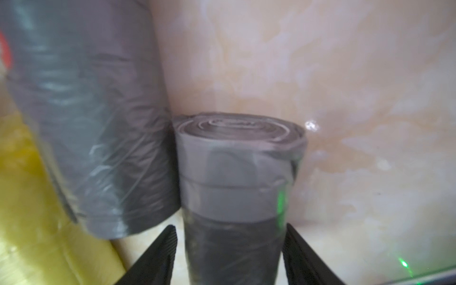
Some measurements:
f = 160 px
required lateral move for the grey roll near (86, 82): Left.
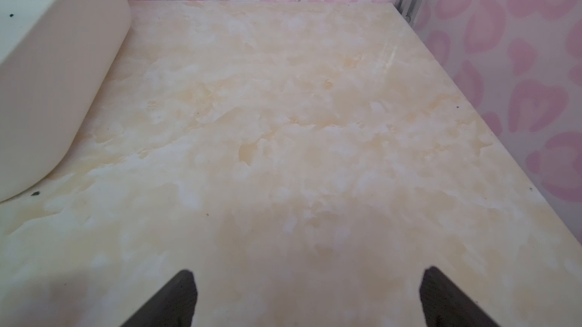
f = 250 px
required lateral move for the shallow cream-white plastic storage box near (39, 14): Left.
